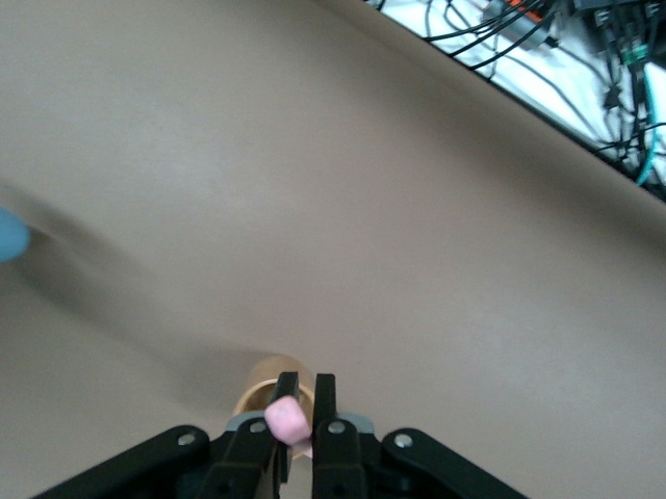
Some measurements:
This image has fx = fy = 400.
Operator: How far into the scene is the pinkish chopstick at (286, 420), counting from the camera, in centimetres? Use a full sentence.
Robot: The pinkish chopstick at (286, 420) lies at roughly 12.2 centimetres from the camera.
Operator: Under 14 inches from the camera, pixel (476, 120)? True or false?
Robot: false
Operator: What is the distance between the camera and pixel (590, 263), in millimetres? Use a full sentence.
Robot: In this image, the depth of pixel (590, 263) is roughly 567 millimetres.
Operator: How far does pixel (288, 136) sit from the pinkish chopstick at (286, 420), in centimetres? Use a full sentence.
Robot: The distance from the pinkish chopstick at (286, 420) to pixel (288, 136) is 45.2 centimetres.
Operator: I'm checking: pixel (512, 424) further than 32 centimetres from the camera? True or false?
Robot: true
